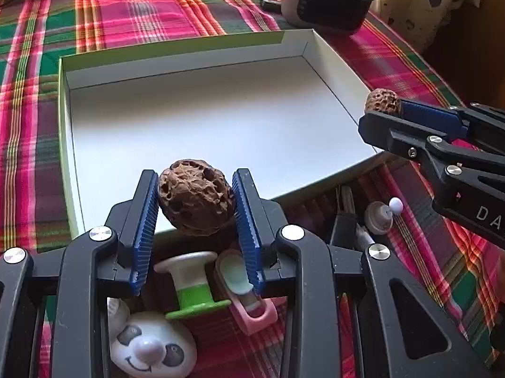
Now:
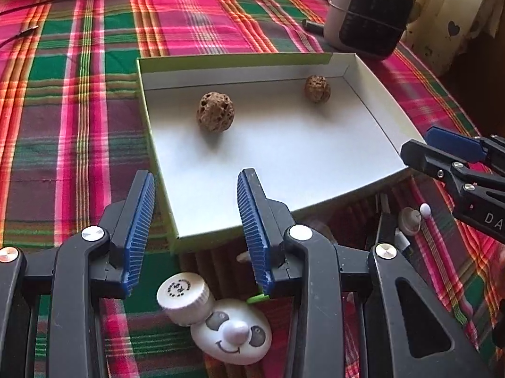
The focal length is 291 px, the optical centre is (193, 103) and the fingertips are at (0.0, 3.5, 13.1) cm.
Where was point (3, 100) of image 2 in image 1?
out of view
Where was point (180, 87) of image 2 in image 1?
[111, 82]
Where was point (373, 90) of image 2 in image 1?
[334, 67]
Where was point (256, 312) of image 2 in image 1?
[177, 328]
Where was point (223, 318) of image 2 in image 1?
[134, 333]
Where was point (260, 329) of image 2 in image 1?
[177, 347]
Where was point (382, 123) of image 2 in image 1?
[345, 102]
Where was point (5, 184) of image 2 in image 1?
out of view
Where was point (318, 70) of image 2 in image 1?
[272, 50]
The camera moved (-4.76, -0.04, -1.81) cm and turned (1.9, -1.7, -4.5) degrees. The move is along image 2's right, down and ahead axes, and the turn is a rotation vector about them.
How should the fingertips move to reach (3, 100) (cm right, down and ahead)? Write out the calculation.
Same point in image 1: out of view, so can't triangulate
Estimated depth ≈ 21.8 cm
Right of the camera ≈ -16.9 cm
Down from the camera ≈ -0.3 cm
Offset = (right, down, depth) - fingertips = (-16.9, -0.3, 21.8) - (0.0, 3.5, 13.1) = (-16.9, -3.8, 8.7) cm
If I closed now, would that point be between the fingertips? no
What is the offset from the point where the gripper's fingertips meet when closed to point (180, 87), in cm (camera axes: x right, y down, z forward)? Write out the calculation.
Same point in image 1: (111, 82)
Lens distortion: small
Corrected for the turn = (111, 82) rotated by (-1.9, 1.7, 4.5) degrees = (122, 86)
Disparity in x = 122 - 180 = -58 px
Pixels from centre = 122 - 193 = -71 px
Depth = (focal length · move right - pixels from centre · move ahead) / disparity = (291 · (-4.76) - (-71) · (-1.81)) / (-58) = (-1385.16 - 128.51) / (-58) = -1513.67 / (-58) = 26.1 cm
Right of the camera = (x - centre x) · depth / focal length = (180 - 193) · 26.1 / 291 = -1.2 cm
Down from the camera = (y - centre y) · depth / focal length = (87 - 103) · 26.1 / 291 = -1.4 cm
Offset = (right, down, depth) - fingertips = (-1.2, -1.4, 26.1) - (0.0, 3.5, 13.1) = (-1.2, -4.9, 13.0) cm
If I closed now, would that point be between the fingertips? no
